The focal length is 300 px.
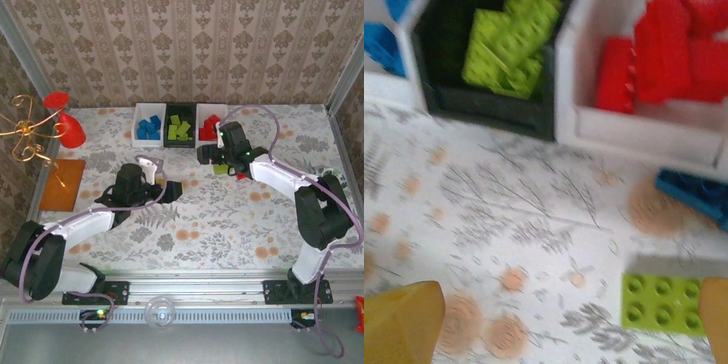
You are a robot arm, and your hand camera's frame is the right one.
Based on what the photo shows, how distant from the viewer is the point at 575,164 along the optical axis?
235mm

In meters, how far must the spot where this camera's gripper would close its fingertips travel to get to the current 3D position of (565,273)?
0.121

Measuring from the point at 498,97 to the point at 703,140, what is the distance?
0.473ft

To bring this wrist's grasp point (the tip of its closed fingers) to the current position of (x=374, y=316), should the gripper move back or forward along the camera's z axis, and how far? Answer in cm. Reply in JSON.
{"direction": "back", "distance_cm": 2.1}

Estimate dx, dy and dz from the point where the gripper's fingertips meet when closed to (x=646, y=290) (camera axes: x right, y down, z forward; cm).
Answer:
(5.2, 2.9, 7.9)

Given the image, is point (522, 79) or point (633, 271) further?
point (522, 79)

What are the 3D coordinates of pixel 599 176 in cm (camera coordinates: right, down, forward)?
(4.1, -0.4, 22.6)

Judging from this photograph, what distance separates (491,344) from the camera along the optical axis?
210 mm

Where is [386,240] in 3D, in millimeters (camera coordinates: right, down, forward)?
(-138, 51, 265)

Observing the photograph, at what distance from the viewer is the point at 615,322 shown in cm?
19.0

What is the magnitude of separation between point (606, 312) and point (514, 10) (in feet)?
0.887

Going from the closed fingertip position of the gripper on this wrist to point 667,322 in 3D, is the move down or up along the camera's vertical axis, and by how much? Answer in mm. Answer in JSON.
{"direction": "down", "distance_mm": 45}

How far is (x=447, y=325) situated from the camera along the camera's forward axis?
0.224m

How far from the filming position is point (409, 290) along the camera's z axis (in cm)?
8.6

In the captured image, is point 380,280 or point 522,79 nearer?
point 522,79

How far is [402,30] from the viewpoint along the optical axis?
0.738 ft

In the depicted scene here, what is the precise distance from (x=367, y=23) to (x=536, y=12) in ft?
0.549

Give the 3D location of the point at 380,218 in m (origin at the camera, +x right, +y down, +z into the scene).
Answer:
(-0.148, 0.033, 0.275)

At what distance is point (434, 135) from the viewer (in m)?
0.288

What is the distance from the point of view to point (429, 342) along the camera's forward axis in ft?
0.290

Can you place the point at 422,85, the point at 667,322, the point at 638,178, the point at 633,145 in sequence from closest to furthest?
the point at 667,322 < the point at 633,145 < the point at 638,178 < the point at 422,85

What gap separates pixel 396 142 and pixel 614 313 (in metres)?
0.253

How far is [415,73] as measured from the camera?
24.0 cm

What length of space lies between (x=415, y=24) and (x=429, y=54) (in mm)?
22

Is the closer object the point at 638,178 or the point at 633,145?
the point at 633,145

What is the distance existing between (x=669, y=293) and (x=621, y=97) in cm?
13.0

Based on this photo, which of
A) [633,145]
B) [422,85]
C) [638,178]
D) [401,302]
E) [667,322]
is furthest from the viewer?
[422,85]
